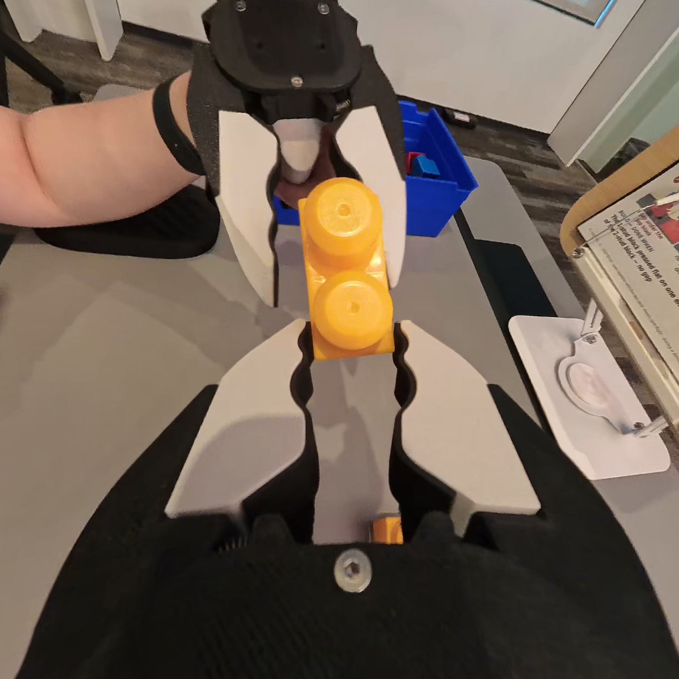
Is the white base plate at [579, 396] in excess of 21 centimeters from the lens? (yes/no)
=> Yes
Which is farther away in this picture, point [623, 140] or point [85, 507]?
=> point [623, 140]
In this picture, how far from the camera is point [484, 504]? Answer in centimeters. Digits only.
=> 6.1
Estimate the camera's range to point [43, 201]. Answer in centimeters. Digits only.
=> 32.9
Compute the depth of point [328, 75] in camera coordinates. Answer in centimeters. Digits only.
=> 16.3
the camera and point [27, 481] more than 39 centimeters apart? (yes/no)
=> No
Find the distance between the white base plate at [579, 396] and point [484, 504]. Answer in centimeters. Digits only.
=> 44.3
